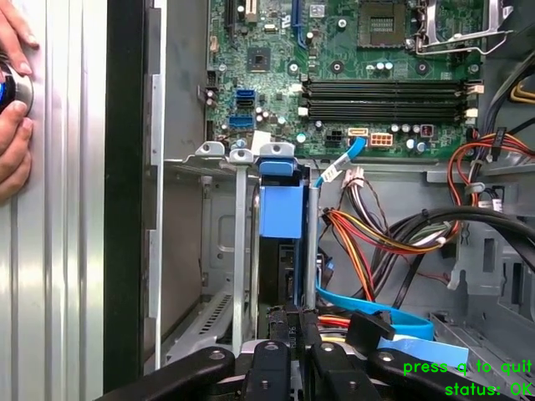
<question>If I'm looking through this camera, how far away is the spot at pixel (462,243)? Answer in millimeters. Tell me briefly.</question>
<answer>It's 257 millimetres away.</answer>
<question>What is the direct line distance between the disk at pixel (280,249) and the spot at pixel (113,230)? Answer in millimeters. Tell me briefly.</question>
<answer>That's roughly 84 millimetres.</answer>
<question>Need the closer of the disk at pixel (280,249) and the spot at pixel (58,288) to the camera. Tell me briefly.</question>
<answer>That would be the disk at pixel (280,249).</answer>
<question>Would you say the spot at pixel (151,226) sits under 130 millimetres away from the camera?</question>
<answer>No</answer>
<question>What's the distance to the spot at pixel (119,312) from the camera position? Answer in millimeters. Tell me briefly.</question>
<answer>It's about 162 millimetres away.</answer>
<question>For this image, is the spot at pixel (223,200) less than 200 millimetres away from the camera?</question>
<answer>No</answer>
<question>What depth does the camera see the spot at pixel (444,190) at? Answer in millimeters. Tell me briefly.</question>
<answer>The spot at pixel (444,190) sits about 308 millimetres away.</answer>
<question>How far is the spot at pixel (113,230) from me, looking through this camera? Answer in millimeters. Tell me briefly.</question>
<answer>Roughly 161 millimetres.</answer>
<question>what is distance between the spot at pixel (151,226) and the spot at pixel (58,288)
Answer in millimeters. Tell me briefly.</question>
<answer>Close to 263 millimetres.</answer>
